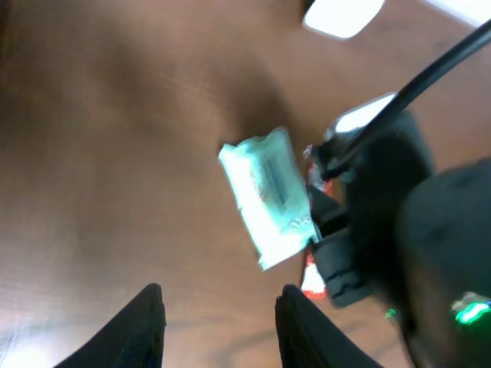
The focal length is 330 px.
**Question:** camera to the wipes pack located at (258, 163) distance pls
**Answer:** roughly 14.1 in

**Question:** Left or right: where is the wipes pack located at (258, 163) relative to the jaws?
**Answer:** right

